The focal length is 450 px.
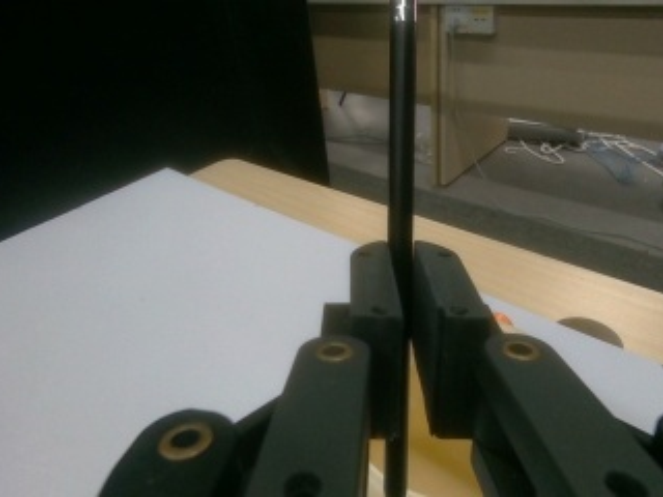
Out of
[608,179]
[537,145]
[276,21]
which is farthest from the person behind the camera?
[537,145]

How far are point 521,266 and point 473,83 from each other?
136.4 centimetres

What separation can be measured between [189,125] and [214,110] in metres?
0.083

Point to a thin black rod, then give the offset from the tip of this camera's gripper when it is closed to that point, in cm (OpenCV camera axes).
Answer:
(400, 156), offset (-0.1, -2.5, -2.0)

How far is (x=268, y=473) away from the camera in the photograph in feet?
0.154

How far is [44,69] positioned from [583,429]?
100.7 centimetres

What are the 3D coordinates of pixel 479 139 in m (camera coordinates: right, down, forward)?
(0.641, -0.470, 1.910)

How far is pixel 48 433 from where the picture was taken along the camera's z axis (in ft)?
0.979

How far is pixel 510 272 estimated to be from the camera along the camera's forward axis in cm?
39.6

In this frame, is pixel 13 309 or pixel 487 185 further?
pixel 487 185

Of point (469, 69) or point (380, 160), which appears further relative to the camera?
point (380, 160)

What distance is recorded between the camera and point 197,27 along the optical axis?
41.76 inches

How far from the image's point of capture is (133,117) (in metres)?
0.983

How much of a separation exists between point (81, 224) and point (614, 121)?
147.7cm

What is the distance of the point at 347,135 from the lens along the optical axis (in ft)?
8.198

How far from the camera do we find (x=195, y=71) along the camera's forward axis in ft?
3.548

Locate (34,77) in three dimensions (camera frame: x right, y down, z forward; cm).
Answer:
(-52.4, -30.2, 82.1)

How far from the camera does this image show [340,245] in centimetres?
42.8
